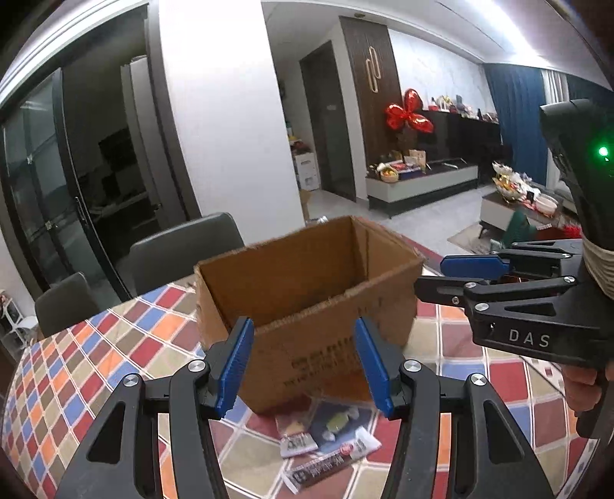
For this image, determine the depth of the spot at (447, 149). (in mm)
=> 2543 millimeters
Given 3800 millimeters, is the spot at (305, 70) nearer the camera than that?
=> yes
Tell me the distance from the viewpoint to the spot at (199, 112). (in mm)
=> 967 millimeters
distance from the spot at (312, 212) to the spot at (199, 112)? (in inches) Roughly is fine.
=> 78 inches
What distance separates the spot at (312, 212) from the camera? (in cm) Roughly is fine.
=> 284 centimeters
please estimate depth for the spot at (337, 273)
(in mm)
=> 372 millimeters
